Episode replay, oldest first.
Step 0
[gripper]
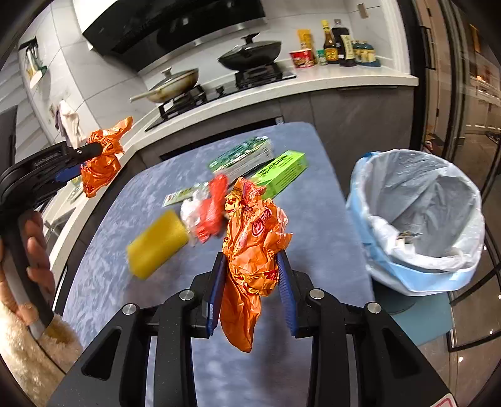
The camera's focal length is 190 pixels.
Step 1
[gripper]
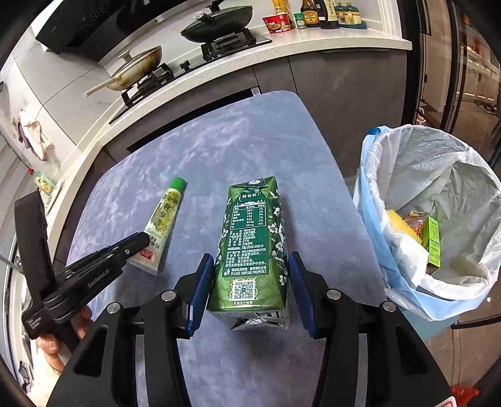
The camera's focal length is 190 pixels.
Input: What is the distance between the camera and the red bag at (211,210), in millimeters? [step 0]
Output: 276
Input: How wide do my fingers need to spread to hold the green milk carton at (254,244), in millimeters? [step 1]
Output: 46
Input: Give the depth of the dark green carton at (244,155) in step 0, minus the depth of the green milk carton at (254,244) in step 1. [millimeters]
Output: 216
